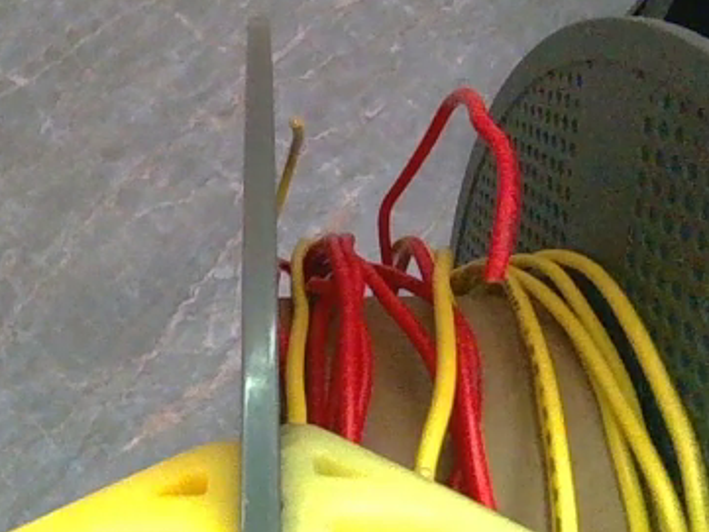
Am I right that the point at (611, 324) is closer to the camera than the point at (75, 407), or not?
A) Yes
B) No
A)
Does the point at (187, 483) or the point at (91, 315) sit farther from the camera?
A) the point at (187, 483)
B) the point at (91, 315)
B)
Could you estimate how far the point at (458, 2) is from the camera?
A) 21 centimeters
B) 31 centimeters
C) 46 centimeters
C)
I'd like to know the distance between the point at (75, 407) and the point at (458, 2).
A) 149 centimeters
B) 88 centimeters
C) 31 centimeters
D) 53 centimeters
C)
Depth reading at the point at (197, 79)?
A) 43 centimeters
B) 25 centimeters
A)
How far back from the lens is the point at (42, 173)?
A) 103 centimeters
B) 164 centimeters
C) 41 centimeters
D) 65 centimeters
C)
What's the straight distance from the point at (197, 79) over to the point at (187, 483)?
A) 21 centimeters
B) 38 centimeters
B)
